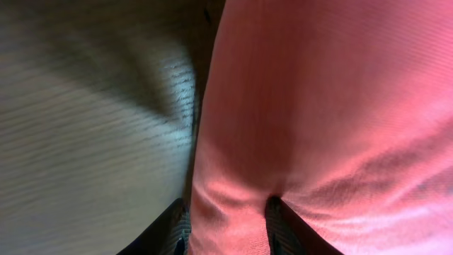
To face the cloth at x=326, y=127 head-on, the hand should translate 4.6 cm right and 2.7 cm up.
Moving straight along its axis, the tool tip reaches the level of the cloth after 2.3 cm.
